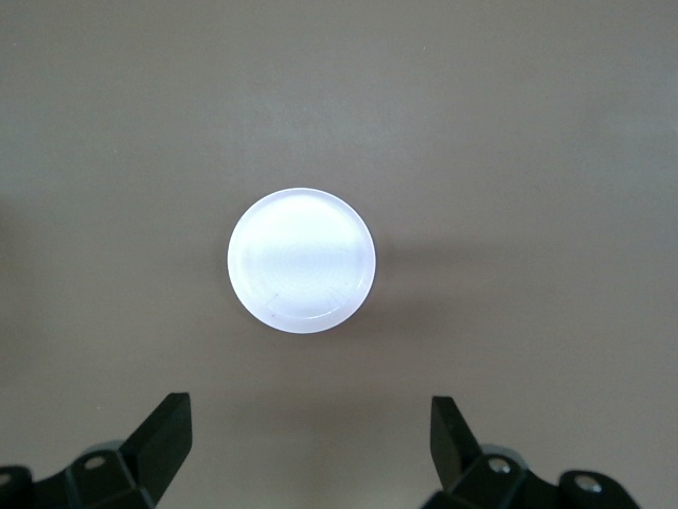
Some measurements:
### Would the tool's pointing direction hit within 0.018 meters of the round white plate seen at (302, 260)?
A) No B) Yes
A

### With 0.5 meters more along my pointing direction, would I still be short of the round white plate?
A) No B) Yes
A

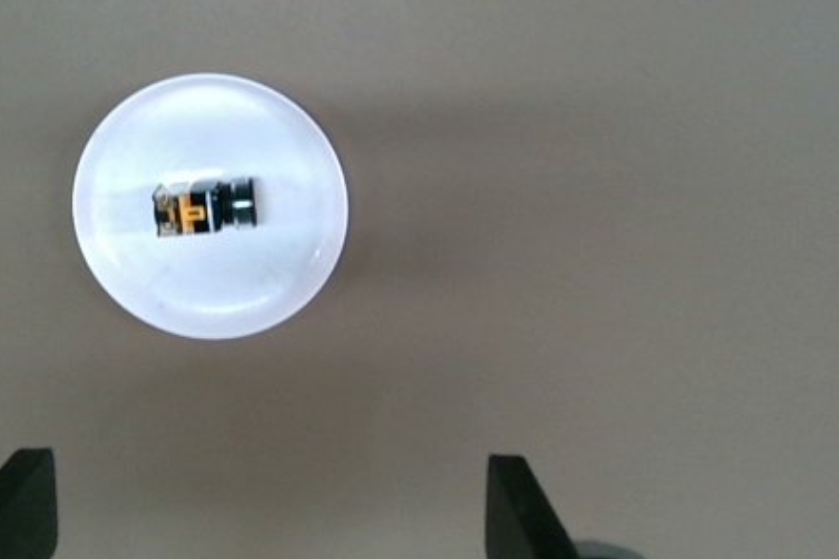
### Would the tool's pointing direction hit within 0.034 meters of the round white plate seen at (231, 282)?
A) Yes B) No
B

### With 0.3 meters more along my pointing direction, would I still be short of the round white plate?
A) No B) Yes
B

